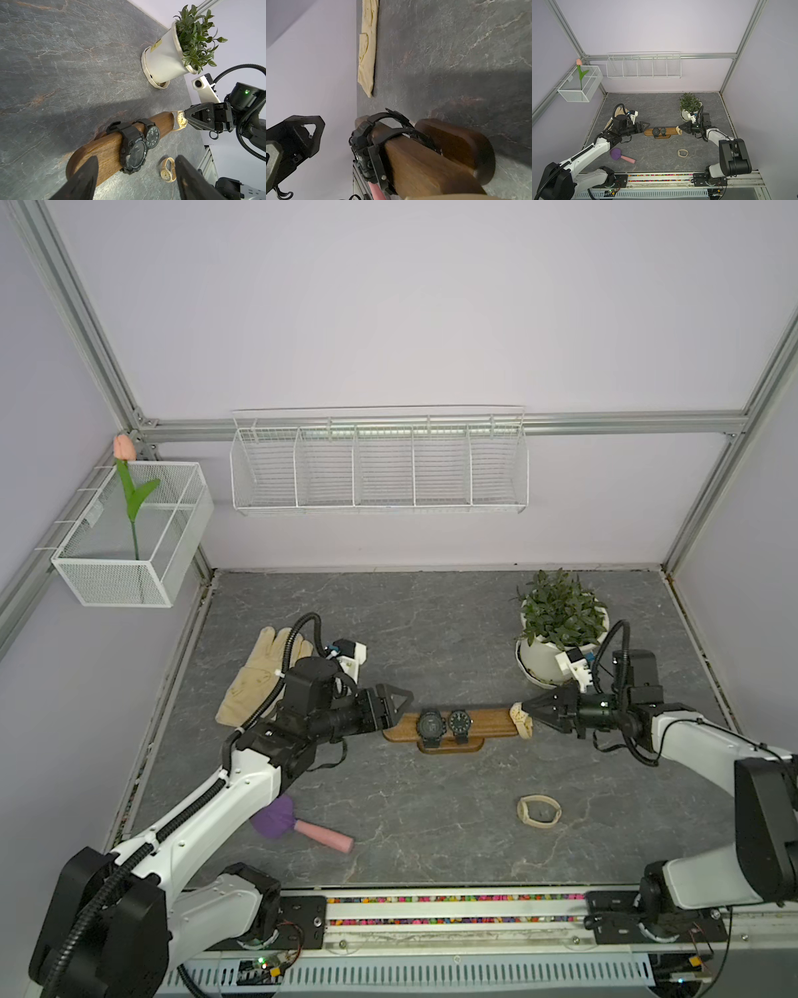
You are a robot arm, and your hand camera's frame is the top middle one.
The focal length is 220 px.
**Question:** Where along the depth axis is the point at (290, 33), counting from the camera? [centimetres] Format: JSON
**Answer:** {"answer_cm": 71}

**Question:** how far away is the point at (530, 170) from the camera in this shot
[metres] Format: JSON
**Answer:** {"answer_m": 0.16}

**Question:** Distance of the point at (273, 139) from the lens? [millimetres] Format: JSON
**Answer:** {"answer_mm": 302}

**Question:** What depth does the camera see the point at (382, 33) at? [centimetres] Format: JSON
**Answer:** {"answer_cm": 47}

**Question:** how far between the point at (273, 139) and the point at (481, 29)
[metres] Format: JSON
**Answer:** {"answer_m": 0.29}

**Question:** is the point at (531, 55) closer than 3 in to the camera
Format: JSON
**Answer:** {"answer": false}

